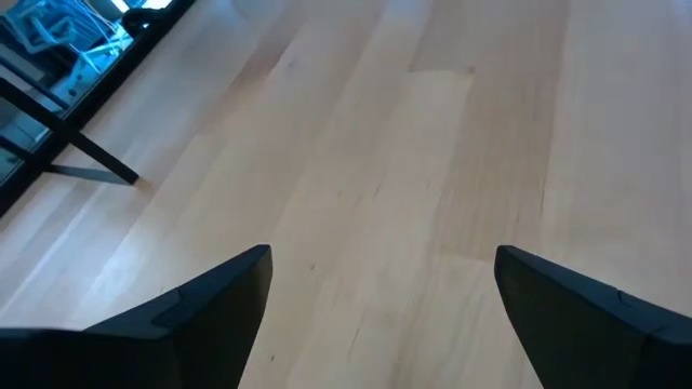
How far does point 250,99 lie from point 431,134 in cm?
18.0

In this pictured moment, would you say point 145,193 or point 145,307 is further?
point 145,193

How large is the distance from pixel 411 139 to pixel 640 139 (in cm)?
10.9

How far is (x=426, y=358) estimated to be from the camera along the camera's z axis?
5.58 inches

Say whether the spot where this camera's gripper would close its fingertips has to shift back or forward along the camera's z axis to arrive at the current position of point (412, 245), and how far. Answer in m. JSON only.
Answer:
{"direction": "forward", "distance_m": 0.062}

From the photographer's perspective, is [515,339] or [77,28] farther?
[77,28]

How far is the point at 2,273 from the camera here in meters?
0.315

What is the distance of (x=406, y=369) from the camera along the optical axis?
5.61 inches

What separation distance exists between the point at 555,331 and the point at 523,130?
131 millimetres

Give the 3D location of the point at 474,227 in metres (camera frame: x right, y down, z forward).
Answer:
(0.059, 0.014, 0.164)

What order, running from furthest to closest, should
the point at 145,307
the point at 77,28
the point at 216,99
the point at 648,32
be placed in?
1. the point at 77,28
2. the point at 216,99
3. the point at 648,32
4. the point at 145,307

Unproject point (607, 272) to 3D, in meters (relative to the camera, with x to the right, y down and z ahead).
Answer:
(0.099, 0.029, 0.133)

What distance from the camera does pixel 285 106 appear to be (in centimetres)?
28.4

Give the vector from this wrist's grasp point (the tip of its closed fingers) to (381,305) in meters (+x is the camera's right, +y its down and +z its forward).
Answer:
(0.005, 0.030, 0.052)

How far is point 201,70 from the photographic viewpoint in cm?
39.1

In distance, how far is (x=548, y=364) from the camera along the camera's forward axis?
0.082m

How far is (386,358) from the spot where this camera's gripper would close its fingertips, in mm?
62

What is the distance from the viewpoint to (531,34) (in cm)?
21.9

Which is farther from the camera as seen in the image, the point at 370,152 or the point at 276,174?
the point at 276,174

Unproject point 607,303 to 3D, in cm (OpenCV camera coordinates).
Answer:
(5.0, 2.1, 6.8)

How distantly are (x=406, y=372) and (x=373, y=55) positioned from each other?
225 mm

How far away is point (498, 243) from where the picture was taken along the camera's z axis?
0.155 m

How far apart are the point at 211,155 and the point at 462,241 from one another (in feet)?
0.704

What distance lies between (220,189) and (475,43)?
0.206 meters

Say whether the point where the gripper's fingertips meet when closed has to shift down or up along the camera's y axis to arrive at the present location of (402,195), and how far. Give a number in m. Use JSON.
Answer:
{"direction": "up", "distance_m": 0.021}

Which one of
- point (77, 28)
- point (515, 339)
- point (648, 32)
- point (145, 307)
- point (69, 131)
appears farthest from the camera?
point (77, 28)

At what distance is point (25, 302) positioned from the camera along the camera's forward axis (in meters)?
0.277
